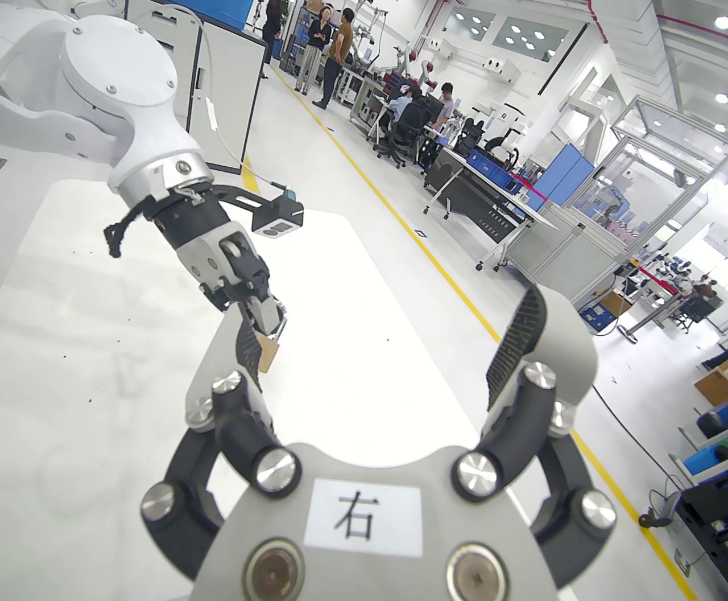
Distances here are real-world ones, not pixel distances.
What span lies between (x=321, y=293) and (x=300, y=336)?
0.110m

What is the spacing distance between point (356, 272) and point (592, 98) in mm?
6835

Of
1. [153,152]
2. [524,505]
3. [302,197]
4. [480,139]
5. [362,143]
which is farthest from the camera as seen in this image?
[362,143]

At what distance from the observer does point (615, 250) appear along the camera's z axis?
2.200m

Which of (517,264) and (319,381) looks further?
(517,264)

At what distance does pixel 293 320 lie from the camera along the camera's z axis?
1.448ft

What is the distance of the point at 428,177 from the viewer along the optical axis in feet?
13.488

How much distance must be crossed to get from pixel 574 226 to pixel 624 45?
3566 millimetres

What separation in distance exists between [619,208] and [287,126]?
3914mm

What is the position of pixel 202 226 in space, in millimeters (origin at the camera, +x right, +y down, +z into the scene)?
(-141, -53, 239)

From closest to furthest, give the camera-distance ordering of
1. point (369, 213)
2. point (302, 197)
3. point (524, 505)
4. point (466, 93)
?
point (524, 505) → point (302, 197) → point (369, 213) → point (466, 93)

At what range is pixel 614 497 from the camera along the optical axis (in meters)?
1.306

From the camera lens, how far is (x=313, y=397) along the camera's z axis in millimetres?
361

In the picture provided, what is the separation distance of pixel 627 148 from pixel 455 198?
160.0 cm

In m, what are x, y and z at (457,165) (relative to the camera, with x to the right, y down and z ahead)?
(1.290, -1.591, 3.532)

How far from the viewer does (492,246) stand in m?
3.414

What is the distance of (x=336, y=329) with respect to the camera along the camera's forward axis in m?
0.461

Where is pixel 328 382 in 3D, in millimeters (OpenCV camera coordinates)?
(-46, 138, 386)

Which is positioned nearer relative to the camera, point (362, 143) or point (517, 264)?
point (517, 264)

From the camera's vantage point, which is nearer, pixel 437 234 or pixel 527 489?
pixel 527 489

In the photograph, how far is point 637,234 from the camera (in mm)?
2177

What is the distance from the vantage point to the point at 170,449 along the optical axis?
10.32 inches

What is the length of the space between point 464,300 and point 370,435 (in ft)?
6.554
